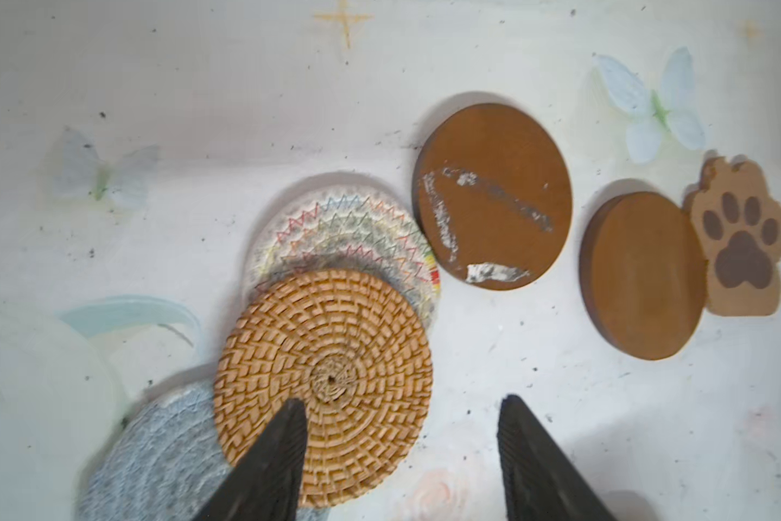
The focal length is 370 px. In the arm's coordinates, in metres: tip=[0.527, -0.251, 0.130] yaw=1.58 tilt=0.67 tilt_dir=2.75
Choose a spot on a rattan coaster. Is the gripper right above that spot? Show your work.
Rattan coaster: at (329, 344)
Spot straight below the gripper: (344, 347)
Gap right in the image ~ -0.008 m
Gap up in the image ~ 0.002 m
Image right, in the arm's axes = (cos(yaw), sin(yaw)) = (cos(1.58), sin(1.58)) = (-0.009, 1.000)
Image up, in the arm's axes = (-sin(yaw), cos(yaw)) = (-1.000, -0.009)
Move = gap right * image right + gap up * image up = -0.008 * (-0.009, 1.000) + 0.002 * (-1.000, -0.009) = (-0.002, -0.008) m
Target = tip + move = (0.527, -0.251) + (-0.002, -0.008) = (0.525, -0.259) m
Length of the move = sqrt((-0.002)**2 + (-0.008)**2) = 0.008 m
Lined up (within 0.02 m)? 0.008 < 0.02, so yes
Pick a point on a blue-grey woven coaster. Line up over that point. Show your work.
Blue-grey woven coaster: at (162, 471)
Spot straight below the gripper: (344, 347)
Gap right in the image ~ -0.080 m
Gap up in the image ~ -0.047 m
Image right, in the arm's axes = (cos(yaw), sin(yaw)) = (cos(1.58), sin(1.58)) = (-0.009, 1.000)
Image up, in the arm's axes = (-sin(yaw), cos(yaw)) = (-1.000, -0.009)
Move = gap right * image right + gap up * image up = -0.080 * (-0.009, 1.000) + (-0.047) * (-1.000, -0.009) = (0.048, -0.080) m
Target = tip + move = (0.527, -0.251) + (0.048, -0.080) = (0.575, -0.331) m
Length of the move = sqrt(0.048**2 + (-0.080)**2) = 0.093 m
Lined up already (within 0.02 m)? 0.093 >= 0.02, so no
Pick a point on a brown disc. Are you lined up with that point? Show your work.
Brown disc: at (491, 179)
Spot straight below the gripper: (344, 347)
Gap right in the image ~ 0.089 m
Gap up in the image ~ 0.087 m
Image right, in the arm's axes = (cos(yaw), sin(yaw)) = (cos(1.58), sin(1.58)) = (-0.009, 1.000)
Image up, in the arm's axes = (-sin(yaw), cos(yaw)) = (-1.000, -0.009)
Move = gap right * image right + gap up * image up = 0.089 * (-0.009, 1.000) + 0.087 * (-1.000, -0.009) = (-0.088, 0.088) m
Target = tip + move = (0.527, -0.251) + (-0.088, 0.088) = (0.439, -0.163) m
Length of the move = sqrt((-0.088)**2 + 0.088**2) = 0.124 m
Lined up (within 0.02 m)? 0.124 >= 0.02, so no
